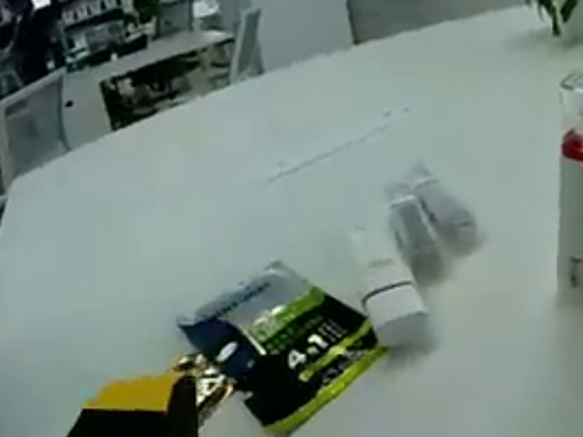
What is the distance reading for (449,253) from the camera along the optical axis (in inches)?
15.22

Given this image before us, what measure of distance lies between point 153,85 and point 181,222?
3.000 m

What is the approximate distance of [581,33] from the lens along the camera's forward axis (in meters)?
0.867

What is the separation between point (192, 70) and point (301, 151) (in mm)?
2889

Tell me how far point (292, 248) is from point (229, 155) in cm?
31.6

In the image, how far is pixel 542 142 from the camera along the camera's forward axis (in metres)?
0.510

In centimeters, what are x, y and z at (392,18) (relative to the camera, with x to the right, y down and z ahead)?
(79.7, -170.8, 362.7)

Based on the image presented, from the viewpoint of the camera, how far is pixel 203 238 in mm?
526

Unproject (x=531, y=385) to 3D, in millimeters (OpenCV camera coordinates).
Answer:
(142, 111, 250)

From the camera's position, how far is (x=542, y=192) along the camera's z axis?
0.422 m

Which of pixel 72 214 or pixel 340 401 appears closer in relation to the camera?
pixel 340 401

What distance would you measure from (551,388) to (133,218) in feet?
1.790

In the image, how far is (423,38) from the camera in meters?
1.220

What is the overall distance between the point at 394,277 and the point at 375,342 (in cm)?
5.2

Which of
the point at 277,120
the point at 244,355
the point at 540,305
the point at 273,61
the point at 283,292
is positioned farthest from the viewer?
the point at 273,61

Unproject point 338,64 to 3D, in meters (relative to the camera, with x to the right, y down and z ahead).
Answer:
(0.107, -0.387, 1.124)

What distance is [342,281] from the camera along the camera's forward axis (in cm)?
39.7

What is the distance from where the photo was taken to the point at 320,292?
39.0 centimetres

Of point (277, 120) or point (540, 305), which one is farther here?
point (277, 120)

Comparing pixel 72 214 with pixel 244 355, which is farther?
pixel 72 214

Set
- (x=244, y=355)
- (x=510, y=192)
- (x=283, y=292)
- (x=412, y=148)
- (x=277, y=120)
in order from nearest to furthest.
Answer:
(x=244, y=355) → (x=283, y=292) → (x=510, y=192) → (x=412, y=148) → (x=277, y=120)

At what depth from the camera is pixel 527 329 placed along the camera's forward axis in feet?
0.946

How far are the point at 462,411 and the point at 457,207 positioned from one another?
0.203 meters
